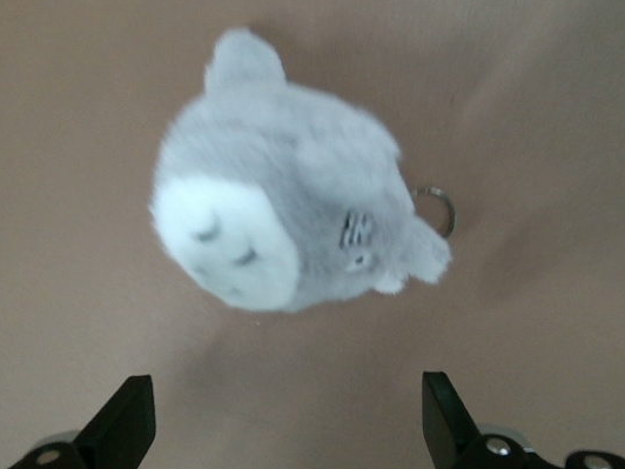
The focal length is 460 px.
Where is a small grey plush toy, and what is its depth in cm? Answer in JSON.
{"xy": [283, 208], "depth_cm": 13.4}
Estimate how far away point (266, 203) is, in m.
0.133
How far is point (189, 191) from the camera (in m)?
0.137
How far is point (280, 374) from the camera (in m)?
0.228
